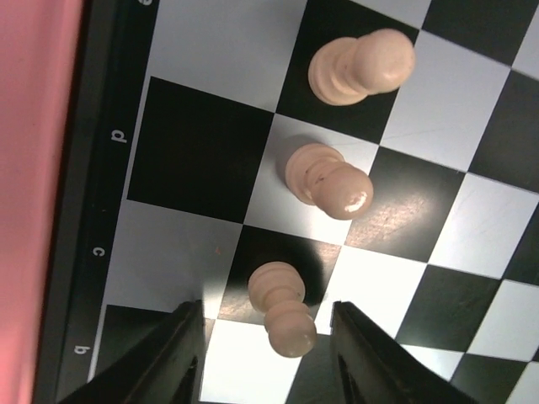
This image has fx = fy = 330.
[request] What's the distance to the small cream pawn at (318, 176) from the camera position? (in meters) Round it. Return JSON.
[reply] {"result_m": 0.07}
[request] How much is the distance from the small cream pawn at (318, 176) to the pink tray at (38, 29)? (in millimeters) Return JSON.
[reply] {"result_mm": 79}
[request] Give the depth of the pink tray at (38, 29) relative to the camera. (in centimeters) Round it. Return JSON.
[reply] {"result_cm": 8}
